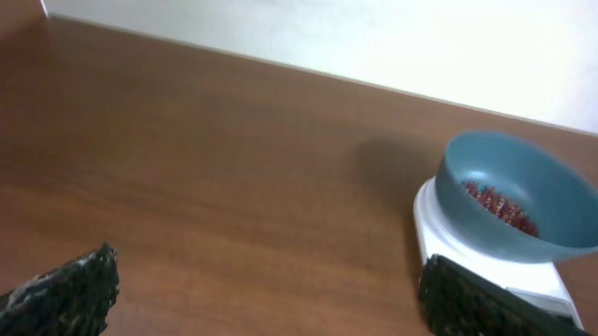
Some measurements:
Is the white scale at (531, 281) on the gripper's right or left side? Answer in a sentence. To center on the white scale at (531, 281), the arm must translate right.
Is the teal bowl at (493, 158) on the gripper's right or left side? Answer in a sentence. To center on the teal bowl at (493, 158), the arm must translate right.
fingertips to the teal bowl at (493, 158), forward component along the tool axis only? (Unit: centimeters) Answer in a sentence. For the fingertips to be even with the teal bowl at (493, 158), the arm must advance 30.4 cm.
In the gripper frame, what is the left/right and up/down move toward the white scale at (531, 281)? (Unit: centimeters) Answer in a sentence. The in-plane displacement from the gripper axis to the white scale at (531, 281) amounts to 28.1 cm right and 20.8 cm down.
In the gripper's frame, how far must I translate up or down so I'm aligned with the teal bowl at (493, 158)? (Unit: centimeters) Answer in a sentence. The up/down move of the end effector in its own frame that lines it up with the teal bowl at (493, 158) is 11.7 cm down.
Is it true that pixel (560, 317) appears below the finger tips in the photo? Yes.
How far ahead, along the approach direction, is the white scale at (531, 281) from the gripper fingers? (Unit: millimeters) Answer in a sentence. The remaining forward travel before the fingers are even with the white scale at (531, 281) is 188 mm.
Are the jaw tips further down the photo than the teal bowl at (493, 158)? Yes.
